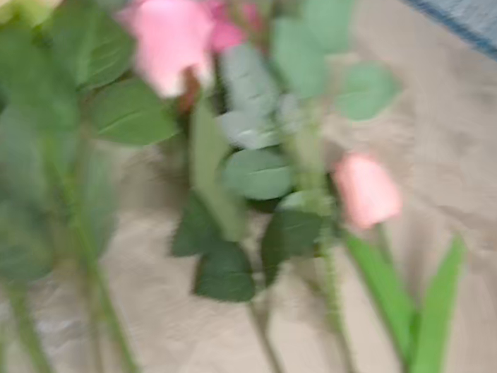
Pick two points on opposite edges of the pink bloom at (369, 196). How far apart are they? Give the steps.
Physical span: about 4.1 cm
Edges: (355, 152), (378, 223)
Apparent span = sqrt((378 - 355)^2 + (223 - 152)^2) = 75 px
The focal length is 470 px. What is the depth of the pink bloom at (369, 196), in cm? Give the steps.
Distance = focal length * physical span / apparent span = 470 * 4.1 / 75 = 25.7 cm
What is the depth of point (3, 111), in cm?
19.9
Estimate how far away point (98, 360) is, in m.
0.212
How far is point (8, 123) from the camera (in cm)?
19.7
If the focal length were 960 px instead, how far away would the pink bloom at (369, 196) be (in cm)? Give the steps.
Distance = focal length * physical span / apparent span = 960 * 4.1 / 75 = 52.5 cm
